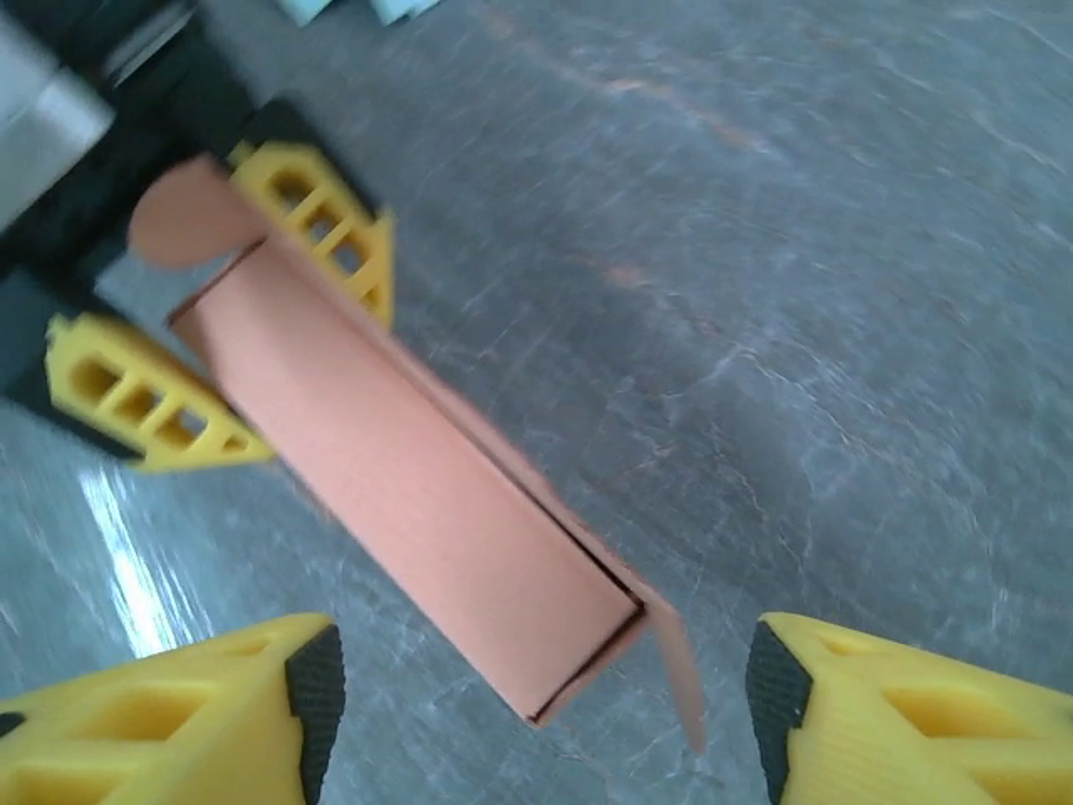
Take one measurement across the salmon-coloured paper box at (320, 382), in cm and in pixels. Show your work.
Real size: about 16.2 cm
Opposite edges: (142, 202), (603, 668)
Size in the image = sqrt((603 - 142)^2 + (668 - 202)^2) = 655 px
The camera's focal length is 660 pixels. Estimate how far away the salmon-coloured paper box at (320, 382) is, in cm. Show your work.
Depth = focal length * real size / size in the image = 660 * 16.2 / 655 = 16.3 cm
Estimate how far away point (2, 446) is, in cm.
27.7
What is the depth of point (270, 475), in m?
0.275
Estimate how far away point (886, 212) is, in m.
0.321
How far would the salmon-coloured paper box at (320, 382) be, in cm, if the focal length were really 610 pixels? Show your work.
Depth = focal length * real size / size in the image = 610 * 16.2 / 655 = 15.1 cm
